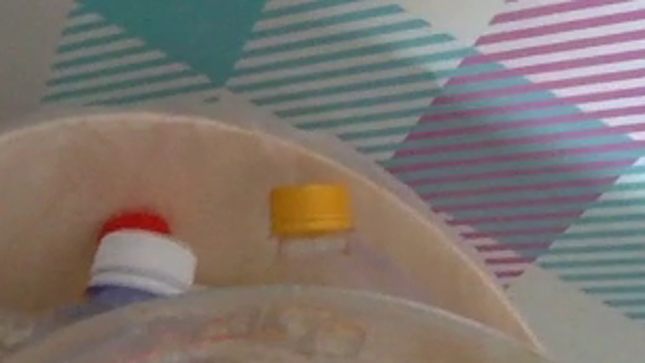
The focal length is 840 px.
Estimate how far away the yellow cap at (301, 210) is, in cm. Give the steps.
True size: about 2.9 cm
Endpoints: (273, 213), (351, 206)
Size in pixels = sqrt((351 - 273)^2 + (213 - 206)^2) = 78 px
Distance from the camera = focal length * true size / size in pixels = 840 * 2.9 / 78 = 31.2 cm
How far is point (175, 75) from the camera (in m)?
0.417
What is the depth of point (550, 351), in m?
0.437
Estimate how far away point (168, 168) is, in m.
0.324
